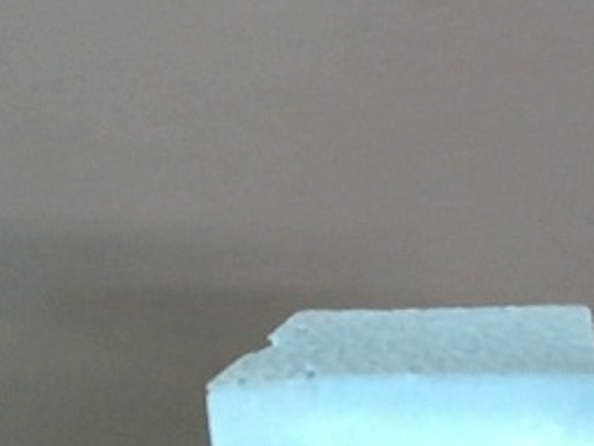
<question>What is the depth value of the spot at column 336, row 326?</question>
<answer>In this image, the depth of the spot at column 336, row 326 is roughly 15.7 centimeters.</answer>
<question>What is the distance between the camera and the spot at column 139, row 181?</question>
<answer>The z-distance from the camera to the spot at column 139, row 181 is 36.5 centimeters.</answer>
<question>Next, the distance between the spot at column 308, row 227 and the spot at column 336, row 326.</question>
<answer>The 3D distance between the spot at column 308, row 227 and the spot at column 336, row 326 comes to 19.7 centimeters.</answer>
<question>From this vantage point, how far off is the spot at column 308, row 227?</question>
<answer>Seen from the camera, the spot at column 308, row 227 lies at a depth of 35.3 centimeters.</answer>
